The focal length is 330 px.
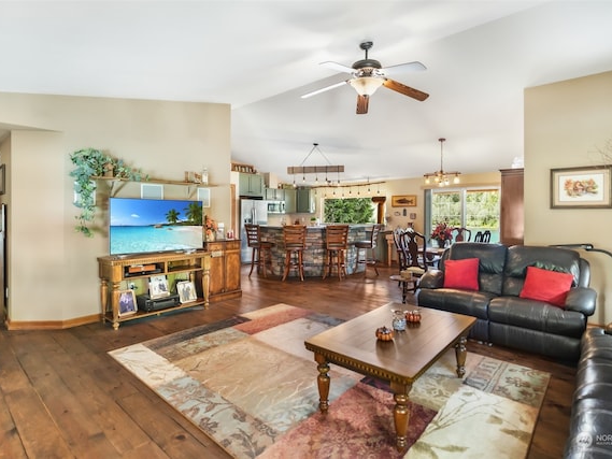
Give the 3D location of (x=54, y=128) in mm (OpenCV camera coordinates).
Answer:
(-2880, -1157, 3781)

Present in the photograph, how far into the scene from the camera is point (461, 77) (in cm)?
419

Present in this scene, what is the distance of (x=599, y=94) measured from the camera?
11.6 ft

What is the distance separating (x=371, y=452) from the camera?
1788 mm

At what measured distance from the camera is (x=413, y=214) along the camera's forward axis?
862 cm

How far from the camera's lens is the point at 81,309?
3.98 metres

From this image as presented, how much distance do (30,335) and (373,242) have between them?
596cm

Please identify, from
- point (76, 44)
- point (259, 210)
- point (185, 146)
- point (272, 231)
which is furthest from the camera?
point (259, 210)

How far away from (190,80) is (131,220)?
182 centimetres

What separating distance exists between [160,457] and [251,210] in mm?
7172

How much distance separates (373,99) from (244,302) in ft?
12.2

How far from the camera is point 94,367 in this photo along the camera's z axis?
111 inches

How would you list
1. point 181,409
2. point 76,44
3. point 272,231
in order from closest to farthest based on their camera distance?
point 181,409
point 76,44
point 272,231

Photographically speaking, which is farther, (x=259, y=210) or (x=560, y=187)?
(x=259, y=210)

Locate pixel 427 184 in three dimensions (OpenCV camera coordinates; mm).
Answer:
(3118, -1156, 8279)

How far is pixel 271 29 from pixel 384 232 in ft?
20.4

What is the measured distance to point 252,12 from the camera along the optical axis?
2585 millimetres

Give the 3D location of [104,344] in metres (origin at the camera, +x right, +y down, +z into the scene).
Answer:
(-2.03, 1.16, 3.32)

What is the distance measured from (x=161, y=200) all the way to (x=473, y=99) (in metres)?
4.56

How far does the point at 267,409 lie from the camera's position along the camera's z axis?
7.21ft

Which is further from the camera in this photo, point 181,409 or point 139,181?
point 139,181

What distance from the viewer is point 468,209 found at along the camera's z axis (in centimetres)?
793
